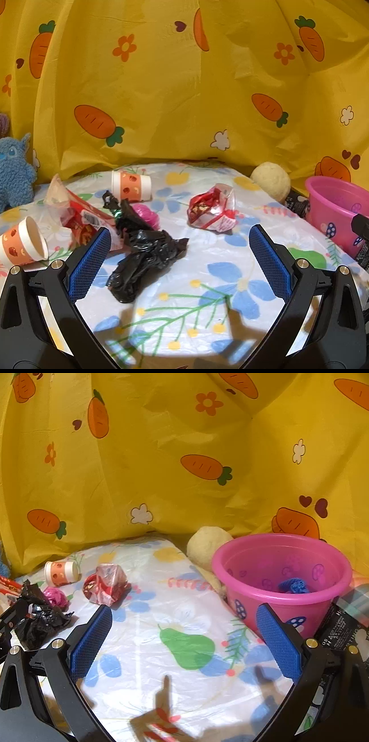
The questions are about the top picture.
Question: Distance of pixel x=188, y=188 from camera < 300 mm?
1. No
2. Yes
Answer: 1.

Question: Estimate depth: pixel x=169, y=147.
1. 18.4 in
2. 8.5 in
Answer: 1.

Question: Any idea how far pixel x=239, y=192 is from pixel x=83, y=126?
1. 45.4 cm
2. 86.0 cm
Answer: 1.

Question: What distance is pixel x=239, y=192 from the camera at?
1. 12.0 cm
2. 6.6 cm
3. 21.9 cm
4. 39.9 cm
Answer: 4.

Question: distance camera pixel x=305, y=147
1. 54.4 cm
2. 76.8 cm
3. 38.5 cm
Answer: 1.

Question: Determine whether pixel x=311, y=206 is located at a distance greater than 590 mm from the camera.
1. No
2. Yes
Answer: 1.

